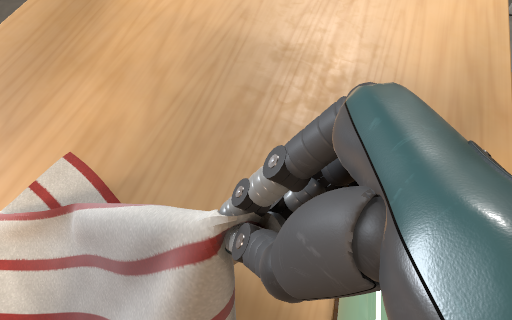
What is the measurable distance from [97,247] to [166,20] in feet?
1.391

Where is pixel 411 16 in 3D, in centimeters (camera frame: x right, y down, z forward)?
(26.7, -24.6, 67.2)

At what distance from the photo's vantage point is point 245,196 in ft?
0.576

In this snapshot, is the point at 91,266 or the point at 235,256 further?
the point at 91,266

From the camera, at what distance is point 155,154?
47.8 centimetres

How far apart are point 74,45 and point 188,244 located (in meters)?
0.486

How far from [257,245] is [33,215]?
1.034 ft

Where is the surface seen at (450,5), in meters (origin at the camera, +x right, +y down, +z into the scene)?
(0.347, -0.275, 0.699)

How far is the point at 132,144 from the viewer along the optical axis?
1.587ft

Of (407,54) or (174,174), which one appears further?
(407,54)

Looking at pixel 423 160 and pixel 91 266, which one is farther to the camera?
pixel 91 266

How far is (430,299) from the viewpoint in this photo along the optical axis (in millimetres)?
73

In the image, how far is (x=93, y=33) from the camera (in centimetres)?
58.8

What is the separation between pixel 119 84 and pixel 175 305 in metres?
0.396

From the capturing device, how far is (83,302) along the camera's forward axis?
337mm

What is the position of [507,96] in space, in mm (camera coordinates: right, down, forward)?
(373, -94, 582)

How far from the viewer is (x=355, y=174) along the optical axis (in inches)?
4.64

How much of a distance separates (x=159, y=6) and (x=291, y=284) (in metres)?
0.613

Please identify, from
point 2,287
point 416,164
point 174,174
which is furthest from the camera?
point 174,174

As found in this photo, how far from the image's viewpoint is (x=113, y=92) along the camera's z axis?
0.527 metres

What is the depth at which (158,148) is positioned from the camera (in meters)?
0.483

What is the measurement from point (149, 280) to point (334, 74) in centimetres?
43.1

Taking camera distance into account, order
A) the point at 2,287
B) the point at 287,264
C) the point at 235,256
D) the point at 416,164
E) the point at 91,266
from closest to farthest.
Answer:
1. the point at 416,164
2. the point at 287,264
3. the point at 235,256
4. the point at 91,266
5. the point at 2,287
